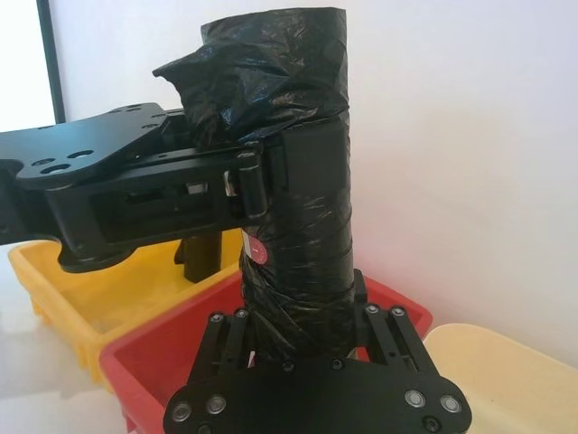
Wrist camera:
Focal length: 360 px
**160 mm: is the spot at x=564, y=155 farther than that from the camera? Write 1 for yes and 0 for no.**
1

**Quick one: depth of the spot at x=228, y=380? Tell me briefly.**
Around 109 mm.

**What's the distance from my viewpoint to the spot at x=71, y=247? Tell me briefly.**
Roughly 82 mm from the viewpoint.

